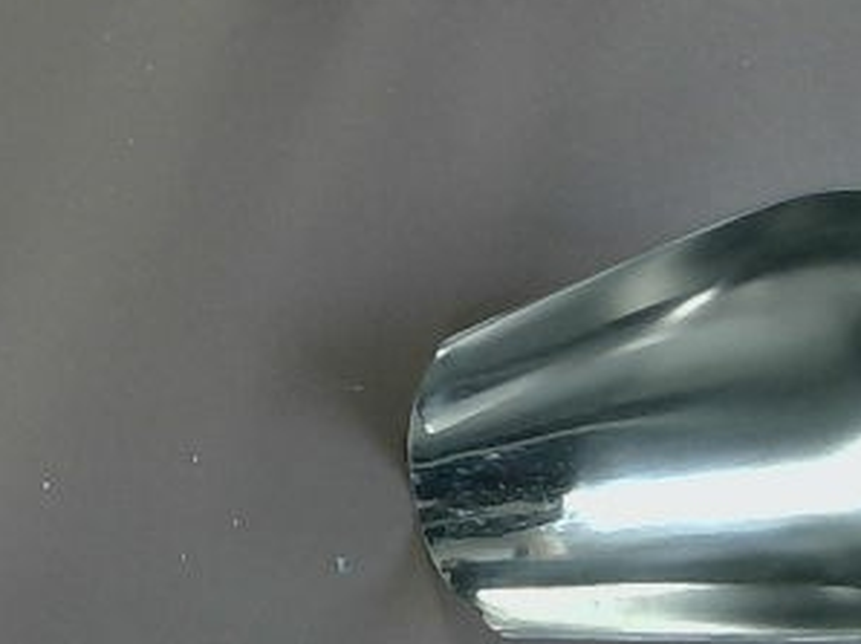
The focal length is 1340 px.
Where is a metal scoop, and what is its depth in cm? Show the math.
Position in the image: (810, 420)
Endpoints: (824, 194), (824, 636)
Span in pixels = 636 - 194 = 442 px
Physical span ≈ 9.7 cm
Depth = focal length × physical span / span in pixels = 1340 × 9.7 / 442 = 29.4 cm
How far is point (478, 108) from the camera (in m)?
0.344
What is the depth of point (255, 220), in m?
0.341
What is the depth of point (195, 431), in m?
0.333
